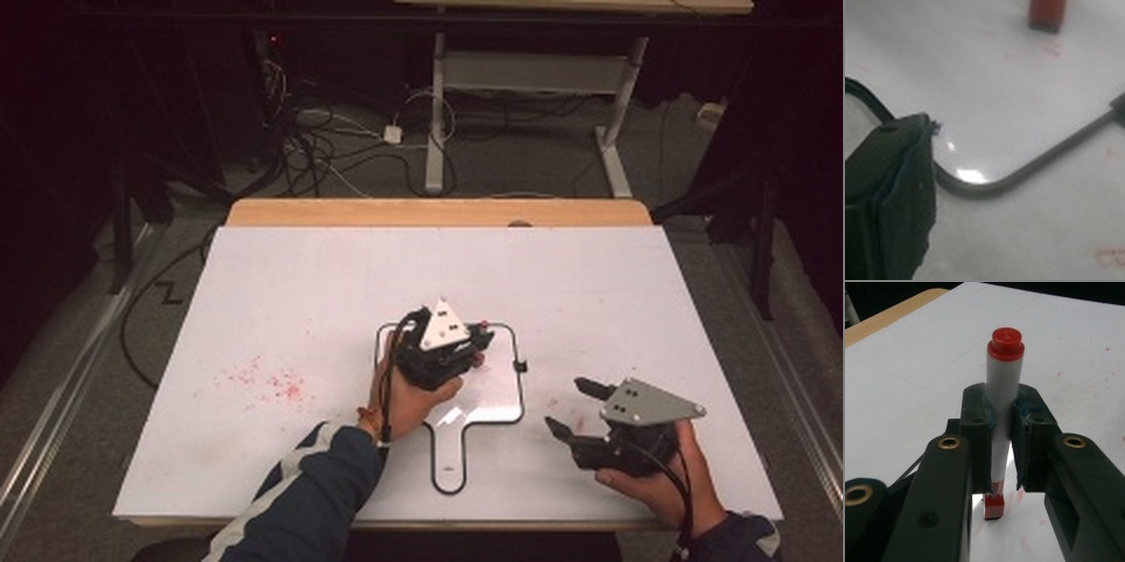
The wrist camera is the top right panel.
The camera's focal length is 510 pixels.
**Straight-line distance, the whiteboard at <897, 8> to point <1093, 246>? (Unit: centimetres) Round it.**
Approx. 14 cm.

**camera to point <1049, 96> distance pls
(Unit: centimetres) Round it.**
Approx. 21 cm.

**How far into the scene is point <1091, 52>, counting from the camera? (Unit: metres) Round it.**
Approx. 0.23 m.

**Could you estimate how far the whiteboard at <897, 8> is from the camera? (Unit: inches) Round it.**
Approx. 9 in.

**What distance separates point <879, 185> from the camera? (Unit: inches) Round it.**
Approx. 3 in.

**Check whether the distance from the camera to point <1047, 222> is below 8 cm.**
No.

